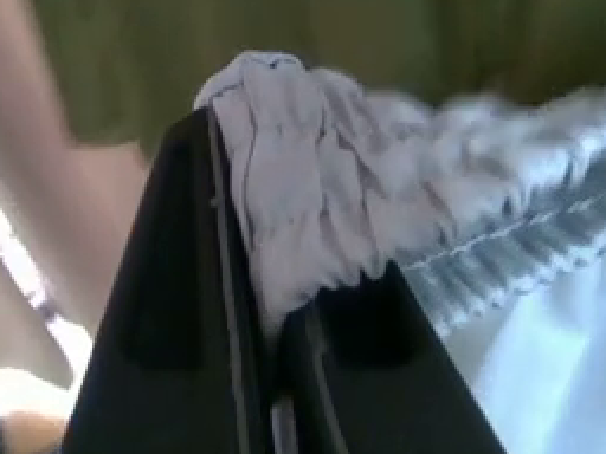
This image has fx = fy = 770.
If I drew a straight line from point [204, 223] to point [57, 62], how long would it be? Give it in metres.
0.640

Give me the depth of point [17, 107]. Give it in metres.
0.734

Between point [17, 107] and point [136, 13], how far is it? Give it in metres.
0.206

